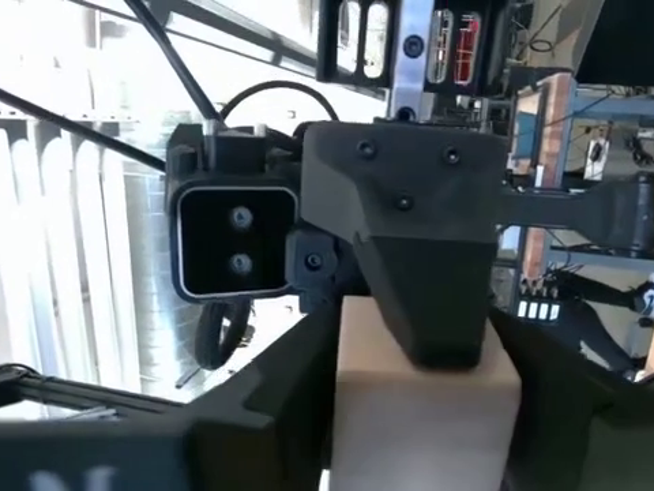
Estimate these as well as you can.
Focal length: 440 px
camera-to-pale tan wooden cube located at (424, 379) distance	7 centimeters.
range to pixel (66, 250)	202 centimeters.
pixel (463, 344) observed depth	8 centimeters.
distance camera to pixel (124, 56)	197 centimeters.
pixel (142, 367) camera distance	261 centimeters.
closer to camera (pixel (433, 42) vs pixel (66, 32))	Pixel (433, 42).
